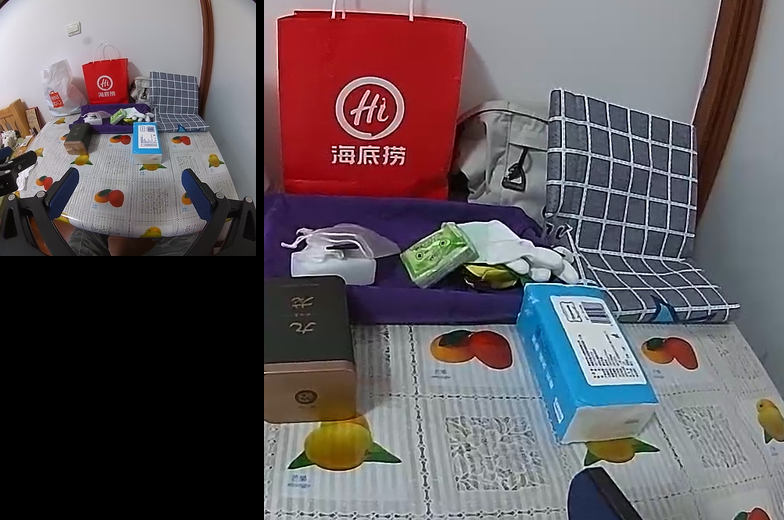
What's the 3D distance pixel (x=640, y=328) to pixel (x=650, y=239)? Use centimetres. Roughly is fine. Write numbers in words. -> seventeen centimetres
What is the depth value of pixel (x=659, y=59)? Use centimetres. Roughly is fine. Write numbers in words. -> seventy-eight centimetres
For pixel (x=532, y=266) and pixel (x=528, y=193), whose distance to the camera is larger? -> pixel (x=528, y=193)
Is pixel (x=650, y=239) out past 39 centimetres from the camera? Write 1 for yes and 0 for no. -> 1
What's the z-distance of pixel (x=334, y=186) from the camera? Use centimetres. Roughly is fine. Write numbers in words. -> sixty centimetres
